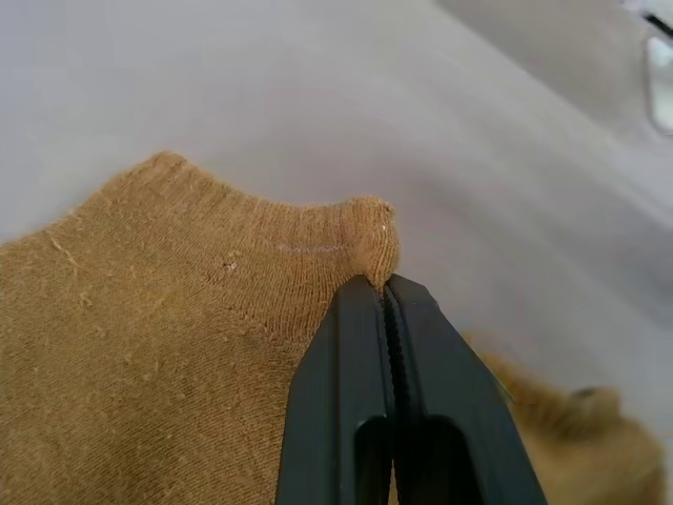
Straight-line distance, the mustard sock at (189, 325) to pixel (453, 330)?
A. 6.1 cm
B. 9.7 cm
A
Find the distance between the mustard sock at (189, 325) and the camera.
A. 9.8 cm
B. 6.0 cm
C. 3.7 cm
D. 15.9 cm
A
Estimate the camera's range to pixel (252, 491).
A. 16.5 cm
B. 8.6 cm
B
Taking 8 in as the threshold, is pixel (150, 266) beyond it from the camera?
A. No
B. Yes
A
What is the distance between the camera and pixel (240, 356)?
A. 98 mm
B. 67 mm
A
